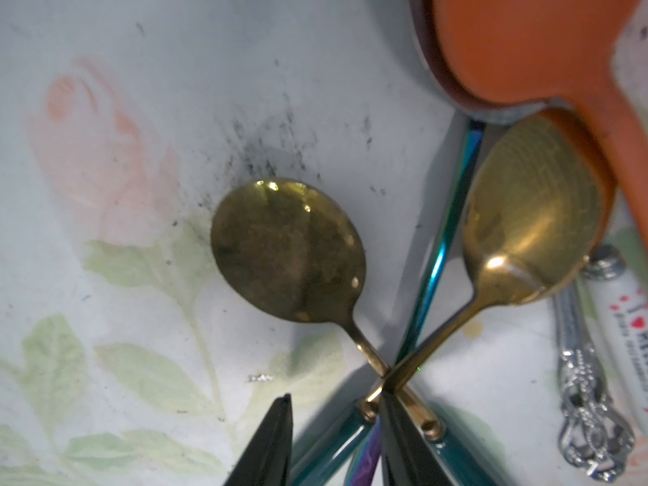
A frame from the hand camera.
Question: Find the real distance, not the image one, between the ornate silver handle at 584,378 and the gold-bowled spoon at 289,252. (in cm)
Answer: I'd say 11.1 centimetres.

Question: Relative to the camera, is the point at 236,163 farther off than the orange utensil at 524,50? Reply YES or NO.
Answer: YES

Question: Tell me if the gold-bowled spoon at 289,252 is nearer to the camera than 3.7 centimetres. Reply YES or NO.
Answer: NO

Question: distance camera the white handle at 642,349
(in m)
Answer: Maybe 0.083 metres.

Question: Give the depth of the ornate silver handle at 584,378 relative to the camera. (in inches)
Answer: It's roughly 3.7 inches from the lens.

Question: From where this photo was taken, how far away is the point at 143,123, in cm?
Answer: 7.9 centimetres.

